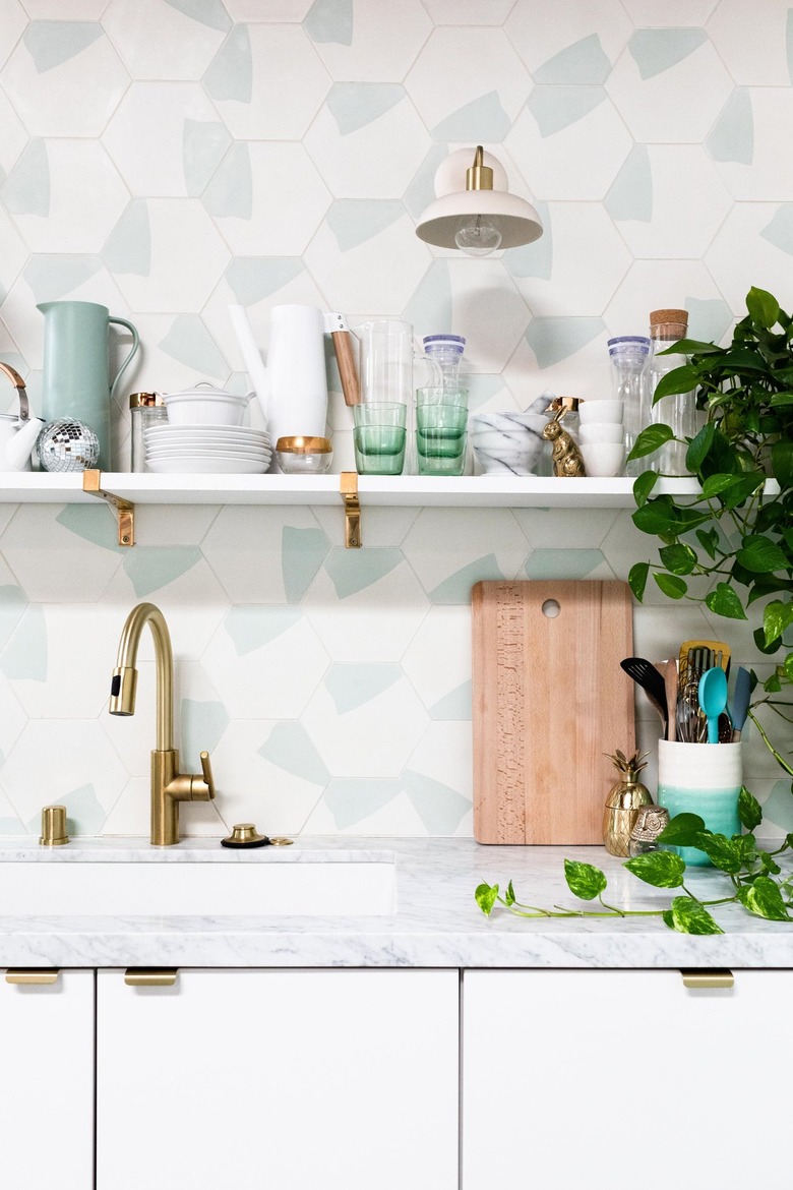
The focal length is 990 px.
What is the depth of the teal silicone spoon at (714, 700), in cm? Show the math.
Edge pixels: (712, 667), (712, 744)
Physical span parallel to the image plane ≈ 11.8 cm
Span in the image = 744 − 667 = 77 px
Distance from the camera = focal length × physical span / span in the image = 990 × 11.8 / 77 = 151.7 cm
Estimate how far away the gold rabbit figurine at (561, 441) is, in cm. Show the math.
Edge pixels: (558, 405), (578, 477)
Physical span parallel to the image plane ≈ 11.9 cm
Span in the image = √((578 − 558)² + (477 − 405)²) = 75 px
Distance from the camera = focal length × physical span / span in the image = 990 × 11.9 / 75 = 157.1 cm
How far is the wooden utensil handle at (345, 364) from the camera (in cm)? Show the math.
Edge pixels: (339, 330), (355, 406)
Physical span parallel to the image plane ≈ 13.2 cm
Span in the image = √((355 − 339)² + (406 − 330)²) = 78 px
Distance from the camera = focal length × physical span / span in the image = 990 × 13.2 / 78 = 167.5 cm
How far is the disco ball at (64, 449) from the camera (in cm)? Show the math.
Edge pixels: (36, 446), (99, 446)
Physical span parallel to the image plane ≈ 10.0 cm
Span in the image = 99 − 36 = 63 px
Distance from the camera = focal length × physical span / span in the image = 990 × 10.0 / 63 = 157.1 cm
